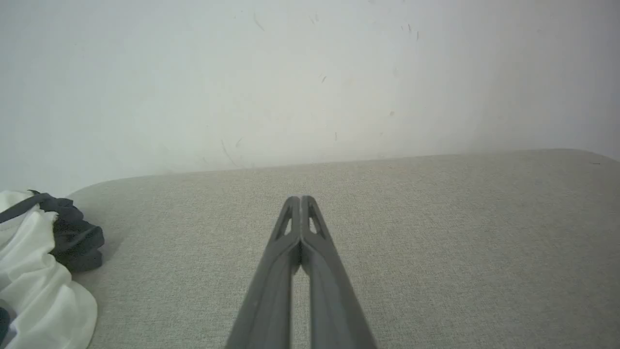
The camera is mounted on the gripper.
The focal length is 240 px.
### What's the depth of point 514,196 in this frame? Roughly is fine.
13 inches.

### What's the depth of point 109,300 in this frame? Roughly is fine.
9 inches.

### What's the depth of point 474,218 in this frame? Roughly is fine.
11 inches.

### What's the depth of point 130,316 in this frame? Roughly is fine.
8 inches.

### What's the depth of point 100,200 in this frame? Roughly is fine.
15 inches.

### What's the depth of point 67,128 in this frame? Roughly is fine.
20 inches.

